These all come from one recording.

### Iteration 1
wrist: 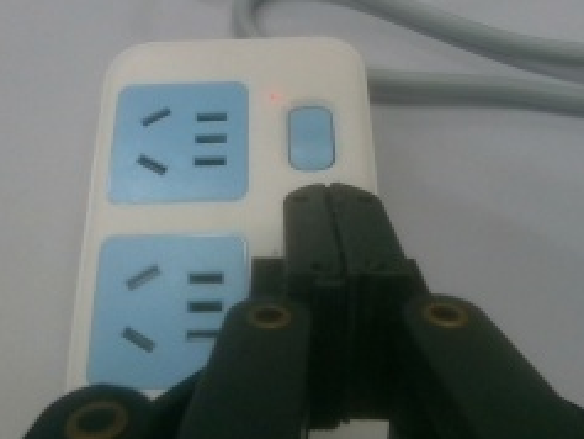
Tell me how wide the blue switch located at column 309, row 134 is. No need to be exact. About 11 mm.

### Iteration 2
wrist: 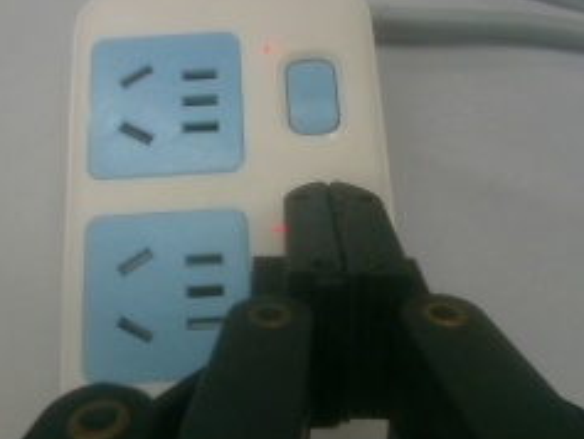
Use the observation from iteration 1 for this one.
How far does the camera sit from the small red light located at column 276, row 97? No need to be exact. About 139 mm.
